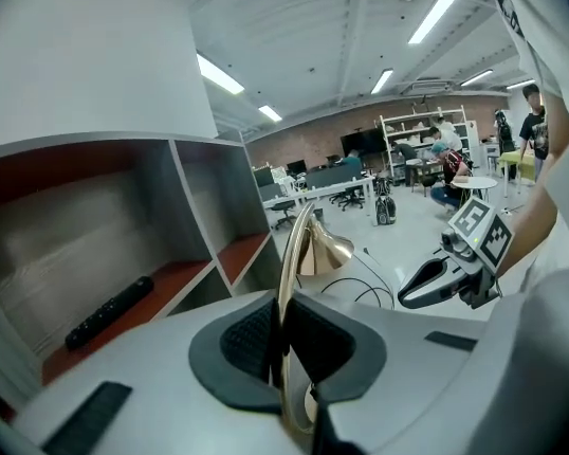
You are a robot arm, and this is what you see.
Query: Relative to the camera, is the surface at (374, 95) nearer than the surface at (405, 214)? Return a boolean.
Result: false
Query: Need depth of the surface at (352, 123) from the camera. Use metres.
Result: Approximately 4.09 m.
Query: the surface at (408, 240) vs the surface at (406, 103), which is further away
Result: The surface at (406, 103) is further.
